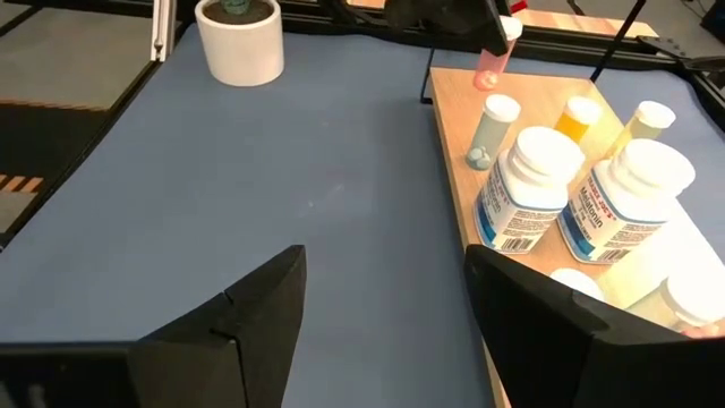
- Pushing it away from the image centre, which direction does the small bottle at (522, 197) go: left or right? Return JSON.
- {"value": "right"}
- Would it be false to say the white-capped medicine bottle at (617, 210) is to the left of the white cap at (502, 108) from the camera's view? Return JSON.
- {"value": "yes"}
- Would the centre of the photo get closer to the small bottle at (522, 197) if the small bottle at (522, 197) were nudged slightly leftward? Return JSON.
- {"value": "yes"}
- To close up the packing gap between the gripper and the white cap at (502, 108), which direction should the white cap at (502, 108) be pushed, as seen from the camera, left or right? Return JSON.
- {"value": "left"}
